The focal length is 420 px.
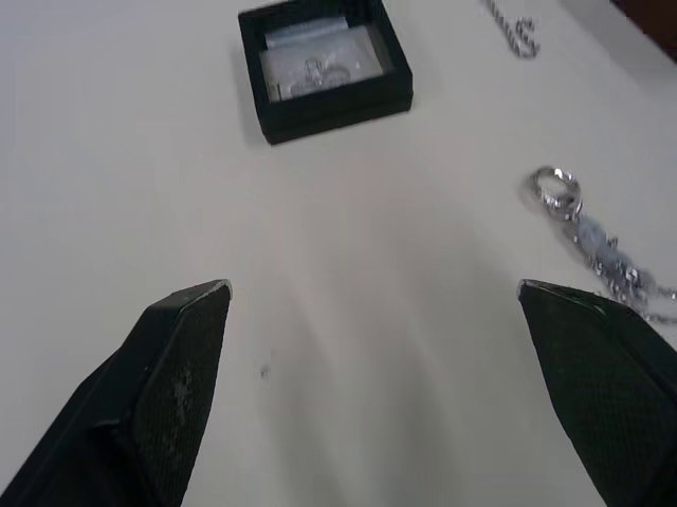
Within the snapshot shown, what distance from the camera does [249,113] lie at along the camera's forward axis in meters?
0.21

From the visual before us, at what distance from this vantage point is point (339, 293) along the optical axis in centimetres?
15.9

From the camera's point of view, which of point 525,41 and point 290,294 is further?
point 525,41

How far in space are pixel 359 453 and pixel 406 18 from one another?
0.692 feet

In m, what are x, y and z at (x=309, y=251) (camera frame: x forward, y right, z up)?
(0.168, -0.012, 0.000)

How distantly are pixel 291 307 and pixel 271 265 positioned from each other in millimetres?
20

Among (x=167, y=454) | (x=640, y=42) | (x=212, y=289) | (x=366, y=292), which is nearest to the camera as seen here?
(x=167, y=454)

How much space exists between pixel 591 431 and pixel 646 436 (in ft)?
0.04

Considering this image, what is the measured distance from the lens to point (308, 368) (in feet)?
0.49

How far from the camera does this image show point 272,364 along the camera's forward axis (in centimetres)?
15.1

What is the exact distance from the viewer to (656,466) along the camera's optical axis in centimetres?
6.0

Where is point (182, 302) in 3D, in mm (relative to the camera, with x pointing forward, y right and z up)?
(78, -29, -9)

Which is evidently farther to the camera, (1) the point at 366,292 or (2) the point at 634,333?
(1) the point at 366,292

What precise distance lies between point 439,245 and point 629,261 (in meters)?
0.07

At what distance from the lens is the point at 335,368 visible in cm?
14.8

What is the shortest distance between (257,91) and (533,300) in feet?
0.48

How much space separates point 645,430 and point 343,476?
9.6 centimetres

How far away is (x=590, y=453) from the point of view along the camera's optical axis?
2.89 inches

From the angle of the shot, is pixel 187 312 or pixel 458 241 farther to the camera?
pixel 458 241

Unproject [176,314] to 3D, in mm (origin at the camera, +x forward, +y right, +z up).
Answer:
(72, -28, -11)

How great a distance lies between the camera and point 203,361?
0.268 feet

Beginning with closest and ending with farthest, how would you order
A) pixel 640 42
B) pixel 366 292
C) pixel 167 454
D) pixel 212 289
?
pixel 167 454 < pixel 212 289 < pixel 366 292 < pixel 640 42

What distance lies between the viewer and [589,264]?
5.98 inches
